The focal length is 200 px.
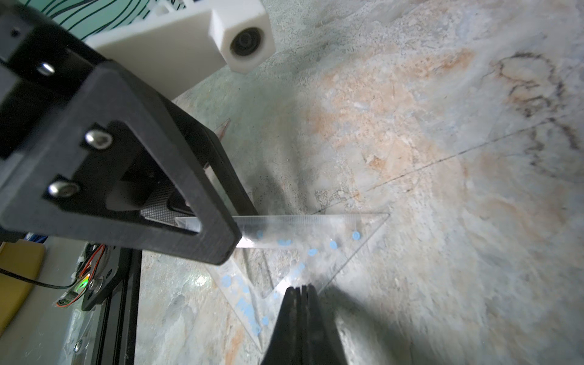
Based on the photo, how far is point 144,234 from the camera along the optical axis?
0.083m

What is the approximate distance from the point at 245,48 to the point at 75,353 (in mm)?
313

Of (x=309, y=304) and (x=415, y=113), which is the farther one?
(x=415, y=113)

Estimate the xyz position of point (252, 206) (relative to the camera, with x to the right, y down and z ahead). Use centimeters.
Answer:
(-3.0, 1.6, 13.7)

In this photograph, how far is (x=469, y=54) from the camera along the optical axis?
99 millimetres

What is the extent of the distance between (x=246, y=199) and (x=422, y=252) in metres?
0.100

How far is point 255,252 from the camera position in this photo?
0.127 metres

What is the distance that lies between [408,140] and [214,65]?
114 mm

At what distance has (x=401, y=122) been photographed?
0.105 m

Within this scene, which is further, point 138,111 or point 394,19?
point 394,19

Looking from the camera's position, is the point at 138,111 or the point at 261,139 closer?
the point at 138,111

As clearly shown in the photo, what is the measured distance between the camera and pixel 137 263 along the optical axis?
0.211 meters

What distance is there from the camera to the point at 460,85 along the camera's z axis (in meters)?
0.096

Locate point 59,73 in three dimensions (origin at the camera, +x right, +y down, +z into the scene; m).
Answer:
(-0.086, -0.036, 0.074)

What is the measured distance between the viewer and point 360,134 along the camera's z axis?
117 mm

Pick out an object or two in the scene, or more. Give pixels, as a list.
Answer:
- clear set square [316, 233]

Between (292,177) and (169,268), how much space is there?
0.449 feet

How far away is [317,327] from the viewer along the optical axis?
0.070 metres
